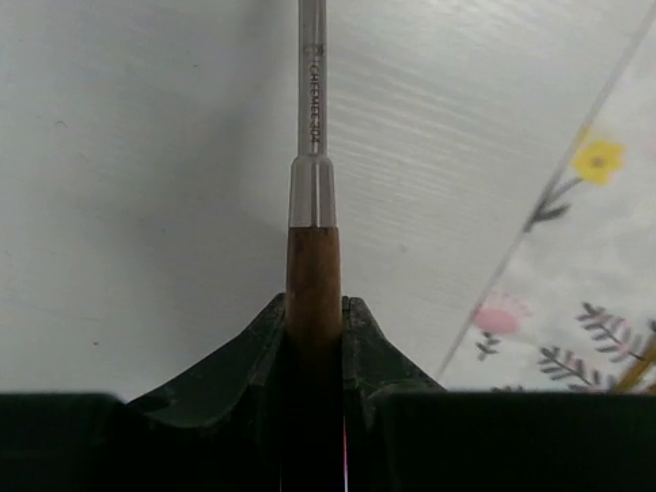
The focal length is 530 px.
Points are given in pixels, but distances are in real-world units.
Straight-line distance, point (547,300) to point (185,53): 15cm.
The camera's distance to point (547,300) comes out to 19cm.
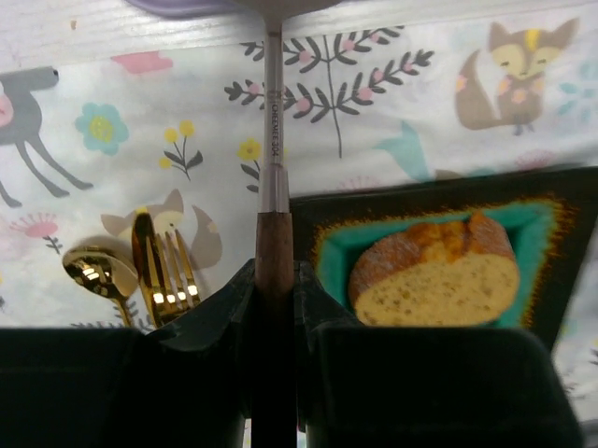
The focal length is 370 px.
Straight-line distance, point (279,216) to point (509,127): 18cm.
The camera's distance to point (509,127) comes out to 22cm.
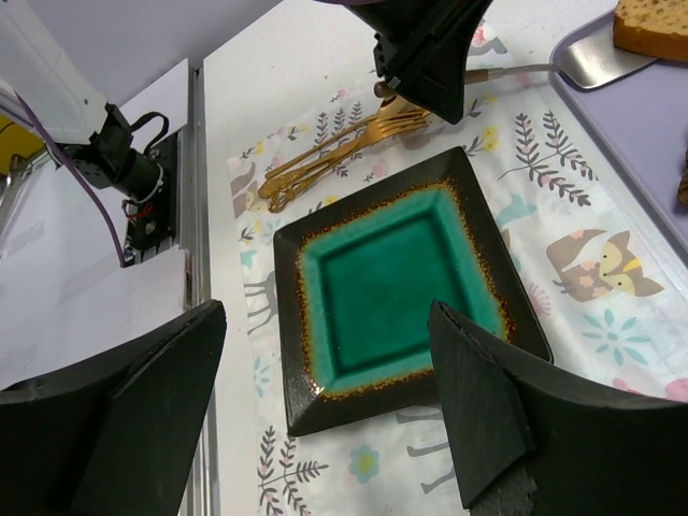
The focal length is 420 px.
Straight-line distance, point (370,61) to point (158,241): 36cm.
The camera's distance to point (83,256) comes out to 67cm.
